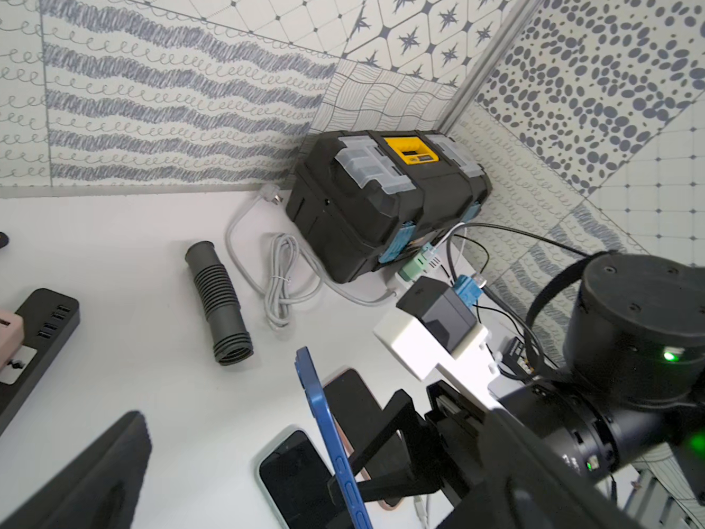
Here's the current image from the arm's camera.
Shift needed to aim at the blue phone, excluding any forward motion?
Right 0.021m and down 0.124m

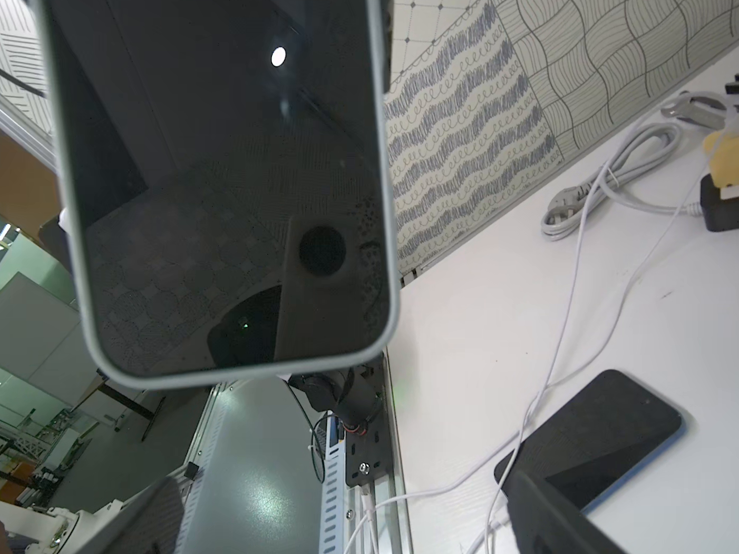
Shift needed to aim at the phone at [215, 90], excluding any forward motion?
Left 0.028m and up 0.090m

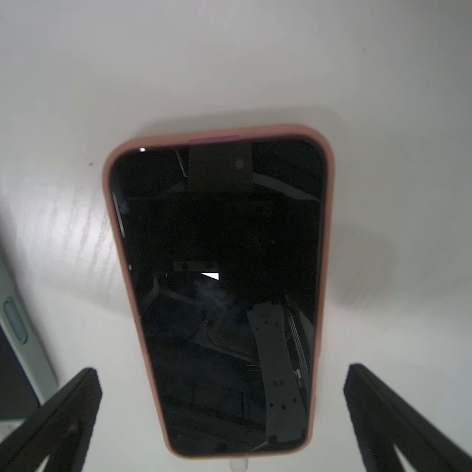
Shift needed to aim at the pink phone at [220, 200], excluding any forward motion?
Left 0.001m and up 0.056m

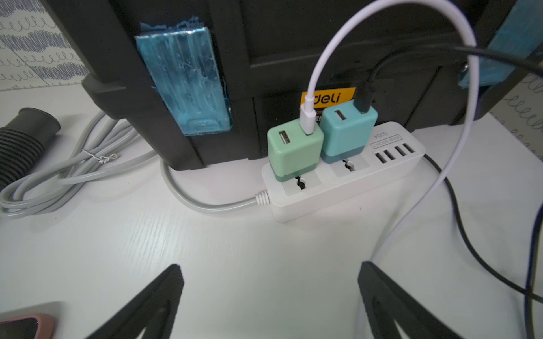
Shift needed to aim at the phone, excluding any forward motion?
Left 0.175m and down 0.079m

